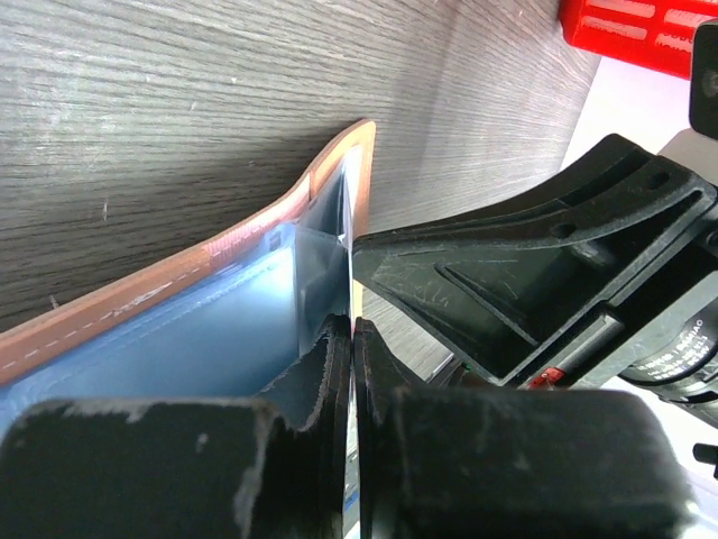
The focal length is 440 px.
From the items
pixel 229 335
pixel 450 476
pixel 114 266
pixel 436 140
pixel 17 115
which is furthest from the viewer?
pixel 436 140

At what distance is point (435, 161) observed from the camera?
23.5 centimetres

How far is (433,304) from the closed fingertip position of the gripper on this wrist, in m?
0.044

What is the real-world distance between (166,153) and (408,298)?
0.106 m

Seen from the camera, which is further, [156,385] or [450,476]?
[156,385]

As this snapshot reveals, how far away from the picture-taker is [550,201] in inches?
6.74

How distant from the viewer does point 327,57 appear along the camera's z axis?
0.135 metres

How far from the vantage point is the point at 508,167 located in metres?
0.365

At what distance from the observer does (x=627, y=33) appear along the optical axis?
290 mm

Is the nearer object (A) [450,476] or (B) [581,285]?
(A) [450,476]

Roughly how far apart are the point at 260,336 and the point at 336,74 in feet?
0.287

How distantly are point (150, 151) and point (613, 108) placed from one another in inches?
24.76

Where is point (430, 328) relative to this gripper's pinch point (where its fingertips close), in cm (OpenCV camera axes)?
(3.1, 0.4, 2.8)

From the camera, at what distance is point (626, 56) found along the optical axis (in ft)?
0.984

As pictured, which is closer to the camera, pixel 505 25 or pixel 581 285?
pixel 581 285

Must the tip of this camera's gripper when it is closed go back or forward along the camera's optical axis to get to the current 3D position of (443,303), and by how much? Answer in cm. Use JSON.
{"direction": "forward", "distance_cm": 2.7}

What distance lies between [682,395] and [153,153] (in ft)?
0.706

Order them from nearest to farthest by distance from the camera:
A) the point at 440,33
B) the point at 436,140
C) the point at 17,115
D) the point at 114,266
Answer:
the point at 17,115, the point at 114,266, the point at 440,33, the point at 436,140

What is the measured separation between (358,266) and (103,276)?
0.300 feet

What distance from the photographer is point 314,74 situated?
0.438 ft

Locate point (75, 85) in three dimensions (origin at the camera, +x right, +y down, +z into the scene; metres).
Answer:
(-0.053, -0.035, 0.082)

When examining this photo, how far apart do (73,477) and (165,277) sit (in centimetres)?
8.5

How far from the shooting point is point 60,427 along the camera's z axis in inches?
1.28

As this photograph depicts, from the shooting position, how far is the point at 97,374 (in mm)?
102

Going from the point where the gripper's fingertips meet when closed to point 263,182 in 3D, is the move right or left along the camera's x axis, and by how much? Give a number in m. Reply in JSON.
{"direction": "left", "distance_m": 0.026}

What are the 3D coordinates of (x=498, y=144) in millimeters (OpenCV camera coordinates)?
(100, -92, 316)

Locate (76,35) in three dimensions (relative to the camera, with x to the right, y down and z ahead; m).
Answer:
(-0.051, -0.043, 0.079)
